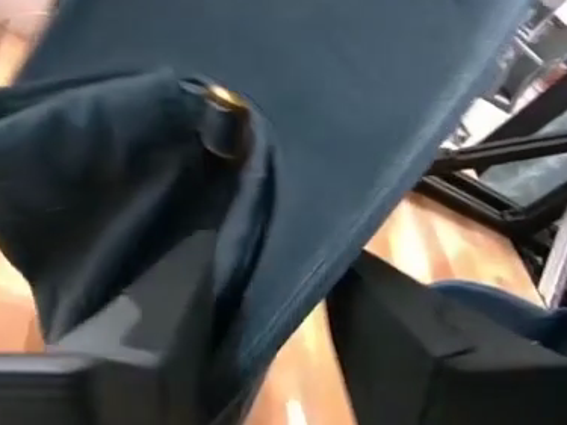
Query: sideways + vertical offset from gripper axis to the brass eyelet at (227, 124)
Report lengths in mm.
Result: left by 11, up by 27
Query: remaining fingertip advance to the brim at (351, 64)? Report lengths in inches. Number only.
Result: 0.3
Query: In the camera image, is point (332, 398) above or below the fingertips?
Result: below
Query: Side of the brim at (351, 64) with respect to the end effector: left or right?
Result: right
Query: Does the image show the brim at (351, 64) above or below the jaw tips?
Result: above
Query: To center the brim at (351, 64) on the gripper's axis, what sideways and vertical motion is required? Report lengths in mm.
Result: right by 15, up by 42
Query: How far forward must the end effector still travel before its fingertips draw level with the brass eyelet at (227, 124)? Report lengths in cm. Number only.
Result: 1.4
